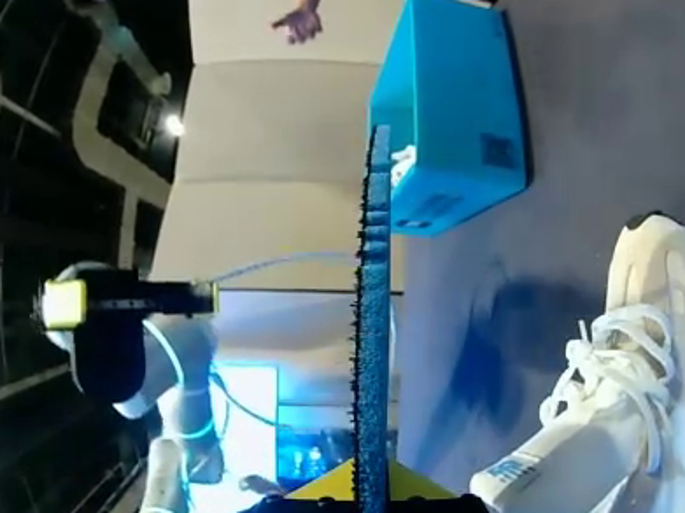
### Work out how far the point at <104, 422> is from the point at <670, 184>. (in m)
about 5.994 m

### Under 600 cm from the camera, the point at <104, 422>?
yes

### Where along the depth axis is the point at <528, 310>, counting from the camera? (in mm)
about 380 mm

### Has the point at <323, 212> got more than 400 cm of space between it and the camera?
no

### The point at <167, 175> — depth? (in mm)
about 5431 mm

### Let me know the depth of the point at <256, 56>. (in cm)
about 211.5 cm

